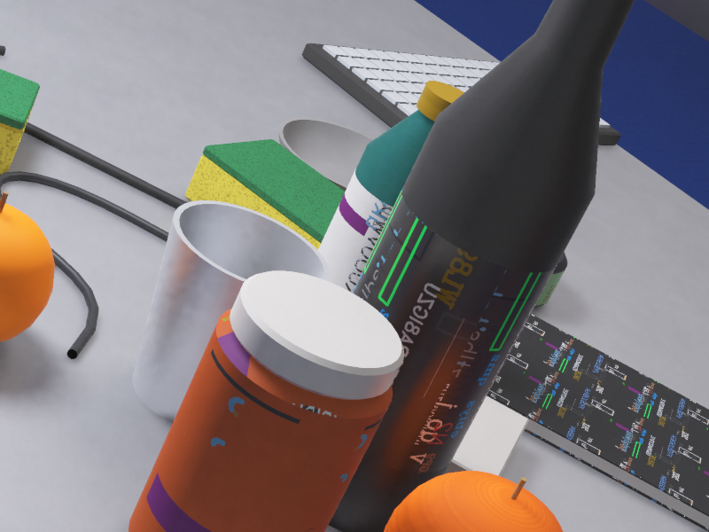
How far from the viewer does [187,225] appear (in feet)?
2.448

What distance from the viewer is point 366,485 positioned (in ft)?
2.331

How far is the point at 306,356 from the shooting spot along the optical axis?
58.0 centimetres

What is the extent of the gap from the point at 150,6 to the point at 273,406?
28.41 inches

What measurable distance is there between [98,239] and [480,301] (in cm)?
28.0

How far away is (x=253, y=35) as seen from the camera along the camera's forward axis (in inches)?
50.89

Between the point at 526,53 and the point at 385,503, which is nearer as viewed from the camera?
the point at 526,53

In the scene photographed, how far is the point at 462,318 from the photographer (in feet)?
2.210

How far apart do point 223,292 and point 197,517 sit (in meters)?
0.124

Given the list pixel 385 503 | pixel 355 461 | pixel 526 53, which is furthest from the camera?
pixel 385 503

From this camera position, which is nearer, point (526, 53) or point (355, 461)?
point (355, 461)

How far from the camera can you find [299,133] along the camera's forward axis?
1.086 m

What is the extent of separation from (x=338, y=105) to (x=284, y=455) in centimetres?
66.5

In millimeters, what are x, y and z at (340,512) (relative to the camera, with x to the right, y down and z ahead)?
(-6, 112, 718)

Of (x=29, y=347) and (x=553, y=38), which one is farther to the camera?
(x=29, y=347)

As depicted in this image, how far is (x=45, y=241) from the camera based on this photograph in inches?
28.40

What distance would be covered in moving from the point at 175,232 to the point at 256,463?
15.5 cm

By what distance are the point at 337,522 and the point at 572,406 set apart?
238 millimetres

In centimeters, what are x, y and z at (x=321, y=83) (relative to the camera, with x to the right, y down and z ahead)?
(-2.7, -14.5, 125.7)

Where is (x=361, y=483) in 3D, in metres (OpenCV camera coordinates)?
(0.003, 0.098, 0.710)

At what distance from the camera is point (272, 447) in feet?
1.943

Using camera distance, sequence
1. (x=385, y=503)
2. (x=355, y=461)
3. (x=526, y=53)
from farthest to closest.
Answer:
(x=385, y=503)
(x=526, y=53)
(x=355, y=461)

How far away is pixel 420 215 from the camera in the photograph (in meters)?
0.670
